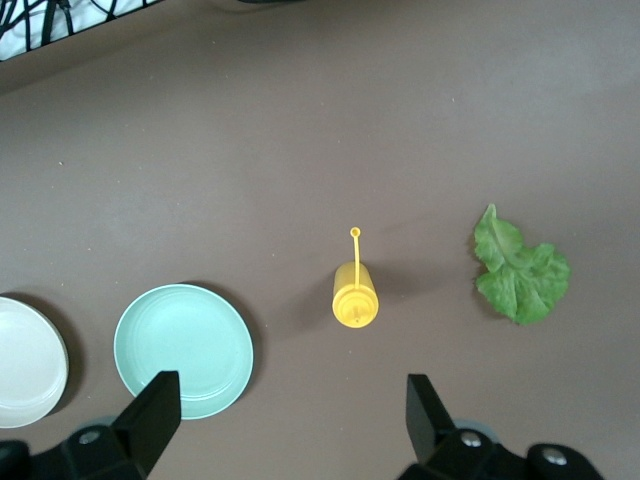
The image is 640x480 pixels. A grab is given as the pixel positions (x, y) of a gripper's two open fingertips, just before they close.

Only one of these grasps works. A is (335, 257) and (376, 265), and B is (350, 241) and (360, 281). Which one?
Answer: A

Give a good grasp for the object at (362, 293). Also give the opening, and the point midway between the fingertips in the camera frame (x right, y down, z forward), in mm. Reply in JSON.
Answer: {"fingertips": [[314, 288], [397, 300]], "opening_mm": 89, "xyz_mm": [36, 57, 416]}

